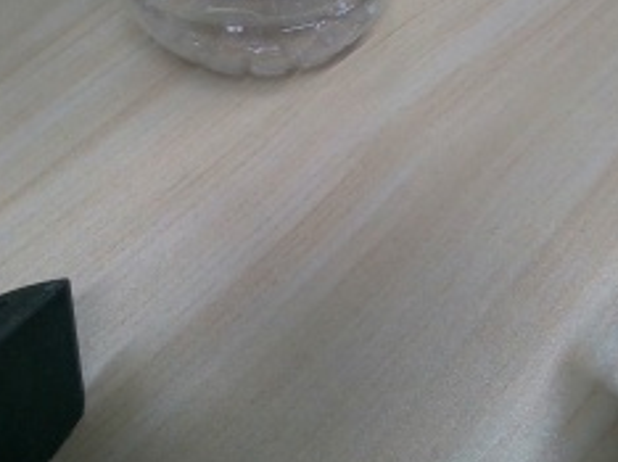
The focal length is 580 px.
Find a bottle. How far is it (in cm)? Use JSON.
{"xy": [254, 9], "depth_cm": 12.2}
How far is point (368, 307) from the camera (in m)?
0.107
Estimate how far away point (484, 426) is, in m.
0.097
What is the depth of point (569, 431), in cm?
9.7
